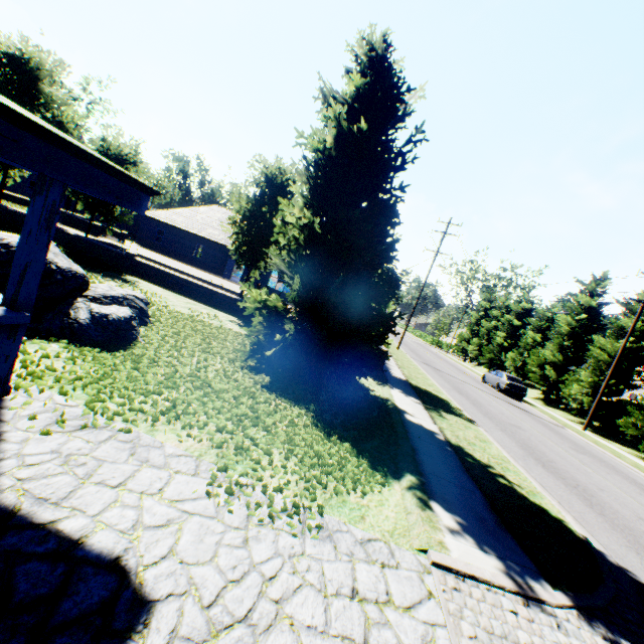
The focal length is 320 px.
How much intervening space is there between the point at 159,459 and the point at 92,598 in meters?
1.64

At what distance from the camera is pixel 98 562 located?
245 cm

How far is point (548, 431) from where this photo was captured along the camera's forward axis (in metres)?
16.4

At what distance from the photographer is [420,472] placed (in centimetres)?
584

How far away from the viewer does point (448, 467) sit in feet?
21.6

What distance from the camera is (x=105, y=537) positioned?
2654mm

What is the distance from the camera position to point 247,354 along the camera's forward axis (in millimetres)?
9242

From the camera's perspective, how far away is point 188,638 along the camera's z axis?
220 centimetres

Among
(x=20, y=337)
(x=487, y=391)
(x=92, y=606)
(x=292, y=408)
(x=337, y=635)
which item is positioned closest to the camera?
(x=92, y=606)

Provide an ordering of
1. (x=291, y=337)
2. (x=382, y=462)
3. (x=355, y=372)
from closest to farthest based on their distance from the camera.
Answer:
(x=382, y=462) → (x=291, y=337) → (x=355, y=372)

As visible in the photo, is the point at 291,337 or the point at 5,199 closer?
the point at 291,337

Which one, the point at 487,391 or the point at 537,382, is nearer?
the point at 487,391

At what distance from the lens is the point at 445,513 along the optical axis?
480 centimetres

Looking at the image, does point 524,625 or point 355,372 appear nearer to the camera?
point 524,625

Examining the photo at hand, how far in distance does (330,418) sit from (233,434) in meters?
2.66

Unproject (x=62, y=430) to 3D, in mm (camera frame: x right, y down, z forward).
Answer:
(-2955, 1234, 3672)

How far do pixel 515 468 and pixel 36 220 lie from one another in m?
10.4

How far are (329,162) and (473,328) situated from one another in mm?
48313

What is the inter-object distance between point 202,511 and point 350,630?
1.70 meters

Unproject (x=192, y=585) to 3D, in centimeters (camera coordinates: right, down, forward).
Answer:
(-102, 208, 255)

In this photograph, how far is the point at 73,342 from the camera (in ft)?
19.2

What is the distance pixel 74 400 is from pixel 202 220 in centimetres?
3740

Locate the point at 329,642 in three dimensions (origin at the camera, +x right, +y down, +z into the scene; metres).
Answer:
(0.06, 2.50, 2.51)
